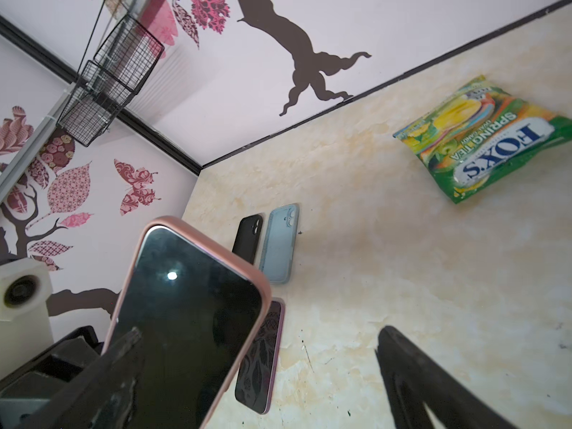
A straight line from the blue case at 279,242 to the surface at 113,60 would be 61.7 centimeters long.
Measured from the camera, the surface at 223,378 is 12.1 centimeters away.
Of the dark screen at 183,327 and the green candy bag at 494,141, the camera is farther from the green candy bag.
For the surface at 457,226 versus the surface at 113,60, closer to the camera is the surface at 457,226.
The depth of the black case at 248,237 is 54.9 centimeters.
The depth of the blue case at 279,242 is 48.9 centimeters.
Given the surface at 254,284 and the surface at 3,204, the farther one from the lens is the surface at 3,204.
